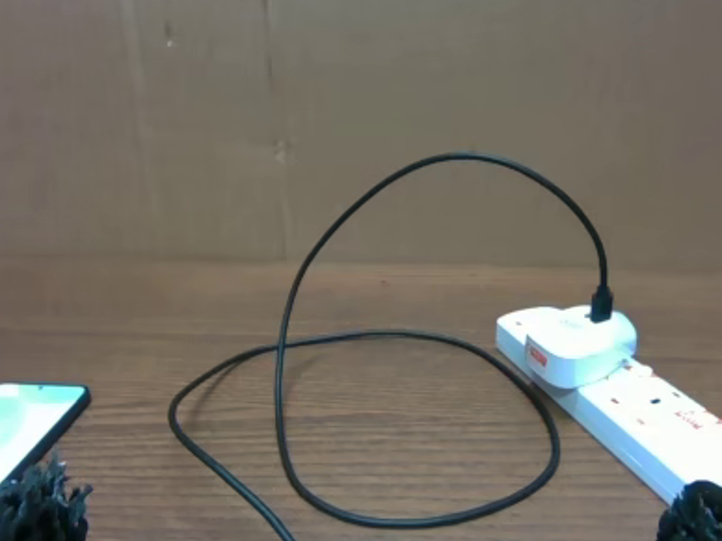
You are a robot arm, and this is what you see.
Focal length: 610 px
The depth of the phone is 38.7 cm.
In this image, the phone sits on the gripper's left.
